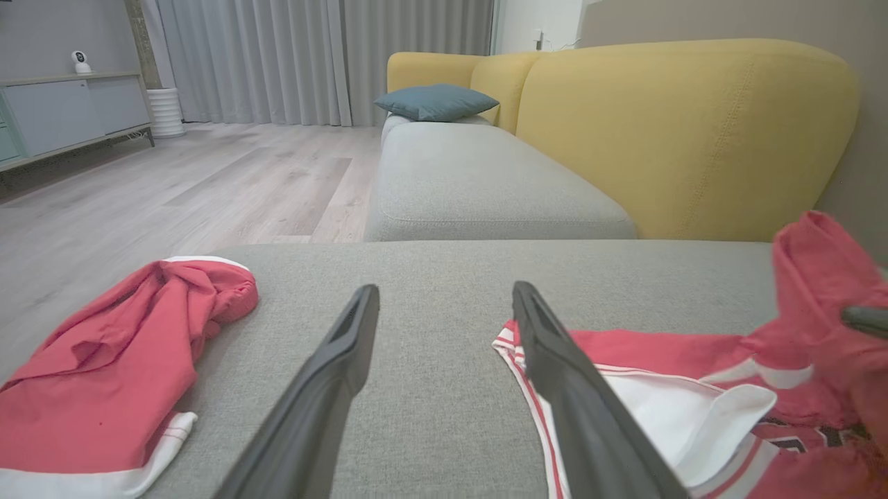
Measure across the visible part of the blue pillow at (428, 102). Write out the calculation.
True span ≈ 65.7 cm
Edges: (374, 102), (498, 102)
Span in pixels = 498 - 374 = 124 px
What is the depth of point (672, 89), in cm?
66.0
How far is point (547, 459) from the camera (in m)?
0.208
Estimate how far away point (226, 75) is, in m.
3.182
